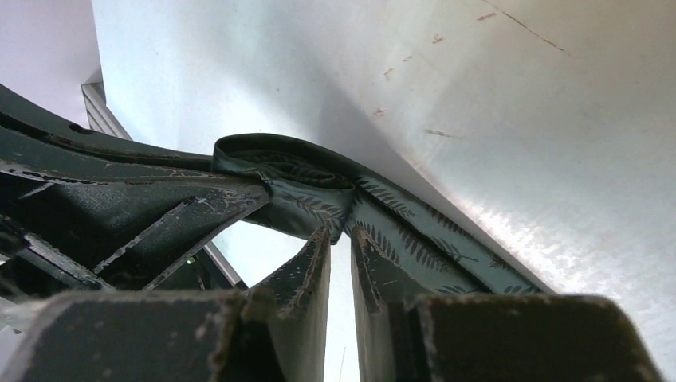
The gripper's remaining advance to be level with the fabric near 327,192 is 2.2 centimetres.
